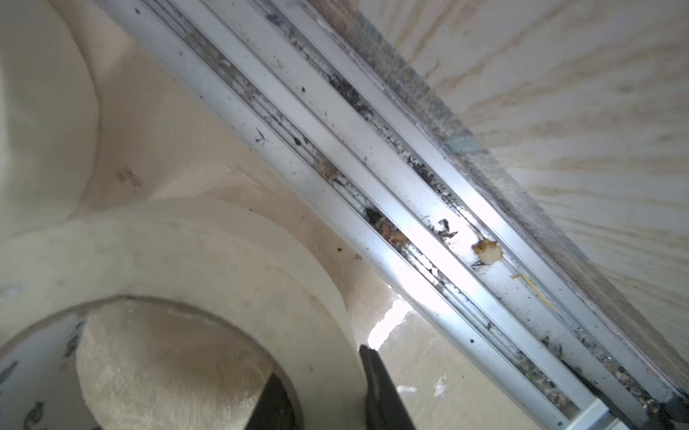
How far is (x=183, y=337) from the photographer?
5.03 inches

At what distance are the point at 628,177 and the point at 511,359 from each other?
0.384ft

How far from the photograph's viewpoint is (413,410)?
0.457ft

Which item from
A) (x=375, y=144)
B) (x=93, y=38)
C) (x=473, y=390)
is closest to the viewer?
(x=93, y=38)

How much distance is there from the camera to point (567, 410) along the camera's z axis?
0.168 metres

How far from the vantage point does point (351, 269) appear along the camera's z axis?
0.418 feet

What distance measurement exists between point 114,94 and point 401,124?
0.141m

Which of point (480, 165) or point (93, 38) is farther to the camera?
point (480, 165)

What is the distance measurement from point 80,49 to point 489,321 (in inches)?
8.94

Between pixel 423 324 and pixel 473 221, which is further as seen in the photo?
pixel 473 221

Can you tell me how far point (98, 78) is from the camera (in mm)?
109

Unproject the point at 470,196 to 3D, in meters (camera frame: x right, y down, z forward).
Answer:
(0.076, -0.011, 0.177)

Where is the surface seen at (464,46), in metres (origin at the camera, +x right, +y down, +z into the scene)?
(0.038, -0.051, 0.092)

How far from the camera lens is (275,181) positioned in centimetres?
12.0

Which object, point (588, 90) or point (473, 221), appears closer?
point (588, 90)

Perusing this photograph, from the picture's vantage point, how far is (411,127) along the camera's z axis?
169 millimetres

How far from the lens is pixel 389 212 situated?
0.478ft

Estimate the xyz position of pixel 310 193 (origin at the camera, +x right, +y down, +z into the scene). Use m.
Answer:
(-0.017, -0.010, 0.138)

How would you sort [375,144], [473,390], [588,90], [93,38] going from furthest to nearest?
[375,144] → [473,390] → [93,38] → [588,90]

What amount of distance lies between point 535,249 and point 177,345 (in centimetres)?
20.7

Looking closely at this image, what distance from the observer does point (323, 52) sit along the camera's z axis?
0.161 meters

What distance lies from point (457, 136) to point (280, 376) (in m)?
0.132

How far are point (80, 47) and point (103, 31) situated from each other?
0.038ft
